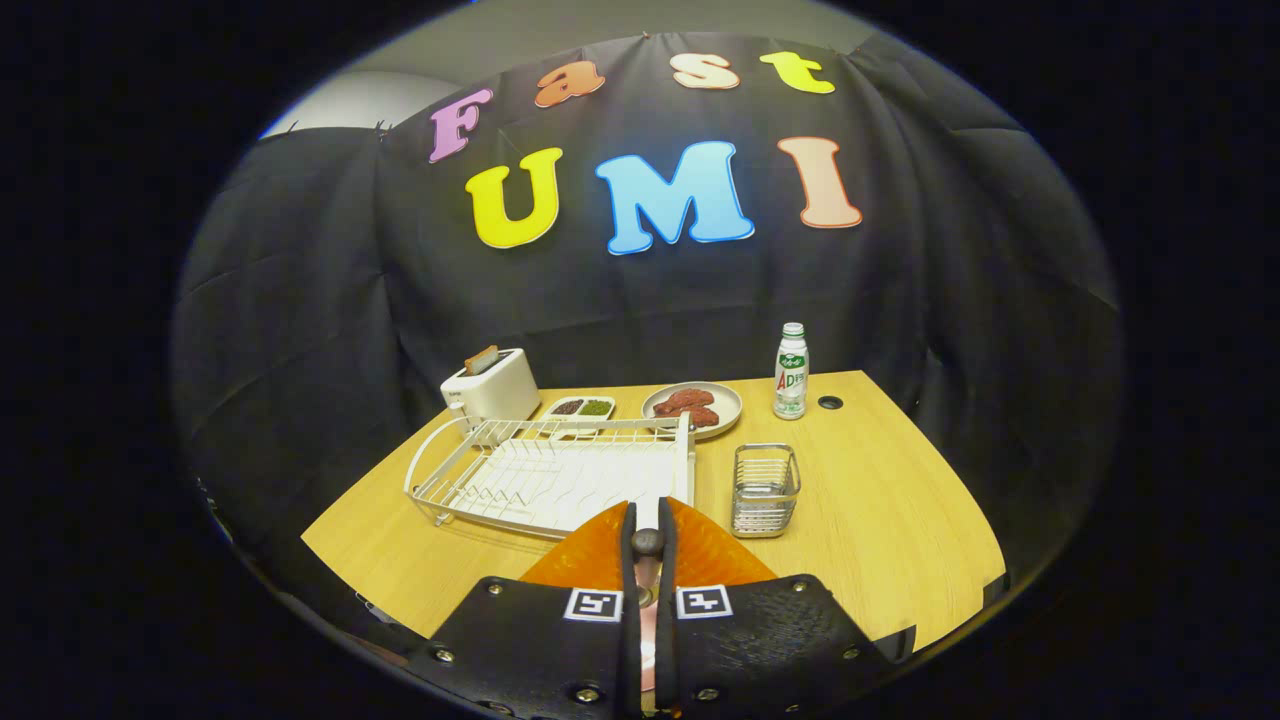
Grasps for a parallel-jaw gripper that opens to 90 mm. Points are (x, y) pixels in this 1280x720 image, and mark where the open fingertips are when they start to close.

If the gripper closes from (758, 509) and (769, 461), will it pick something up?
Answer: No

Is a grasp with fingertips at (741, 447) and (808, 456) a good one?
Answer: No

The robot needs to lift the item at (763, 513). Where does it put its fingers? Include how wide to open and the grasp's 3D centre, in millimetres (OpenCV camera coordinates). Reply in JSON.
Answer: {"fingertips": [[725, 480], [803, 480]], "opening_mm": 90, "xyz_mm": [130, 140, 335]}

